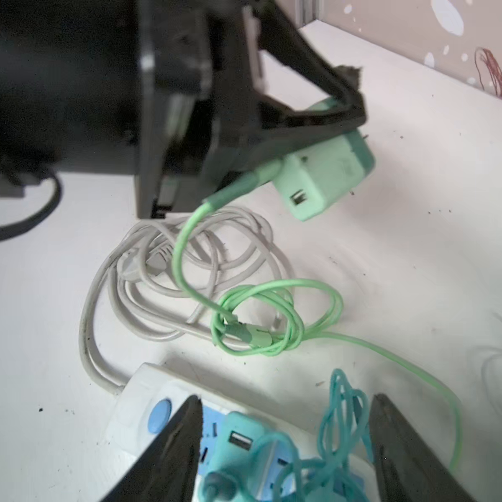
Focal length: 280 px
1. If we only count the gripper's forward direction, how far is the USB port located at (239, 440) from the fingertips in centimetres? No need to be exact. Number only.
3
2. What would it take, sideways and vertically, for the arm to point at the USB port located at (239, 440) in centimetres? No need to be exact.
2 left, 6 down
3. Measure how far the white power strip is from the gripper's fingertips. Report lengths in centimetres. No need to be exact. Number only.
16
